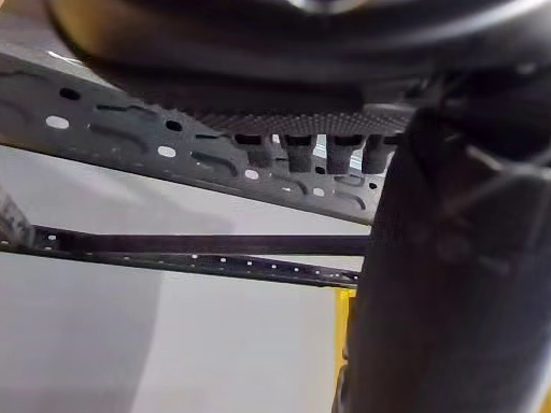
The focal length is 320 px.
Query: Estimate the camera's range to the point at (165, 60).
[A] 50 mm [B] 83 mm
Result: A
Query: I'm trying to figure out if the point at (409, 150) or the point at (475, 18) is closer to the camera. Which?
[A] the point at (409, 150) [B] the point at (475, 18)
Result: B
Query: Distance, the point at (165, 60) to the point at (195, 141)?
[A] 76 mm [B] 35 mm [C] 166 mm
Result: C
